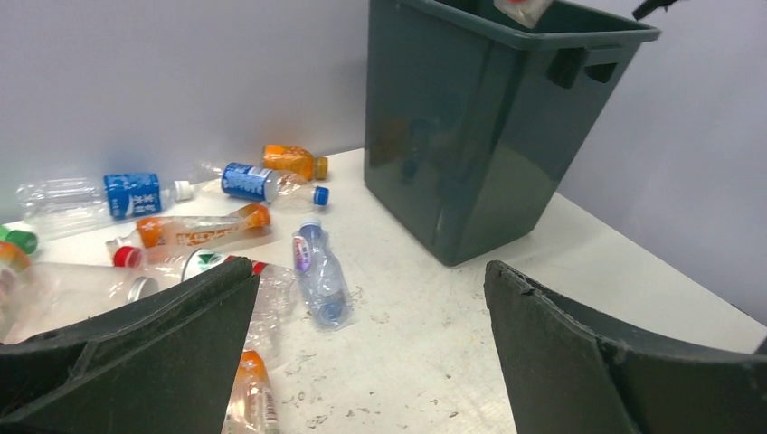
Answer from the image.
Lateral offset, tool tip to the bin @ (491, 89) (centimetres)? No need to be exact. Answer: Right 12 cm.
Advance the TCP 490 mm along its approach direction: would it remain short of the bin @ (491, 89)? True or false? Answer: False.
